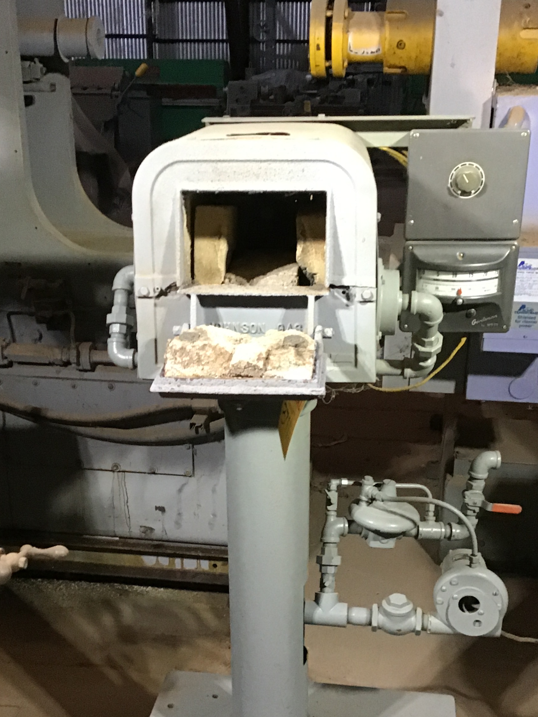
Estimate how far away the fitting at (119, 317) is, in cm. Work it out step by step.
Edges: (121, 268), (123, 367)
Real span ≈ 15.4 cm
Apparent span = √((123 − 121)² + (367 − 268)²) = 99 px
Focal length ≈ 930 px
Depth = focal length × real span ÷ apparent span = 930 × 15.4 ÷ 99 = 144.7 cm
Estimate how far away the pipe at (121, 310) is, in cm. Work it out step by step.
Edges: (121, 268), (123, 367)
Real span ≈ 15.4 cm
Apparent span = √((123 − 121)² + (367 − 268)²) = 99 px
Depth = focal length × real span ÷ apparent span = 930 × 15.4 ÷ 99 = 144.7 cm
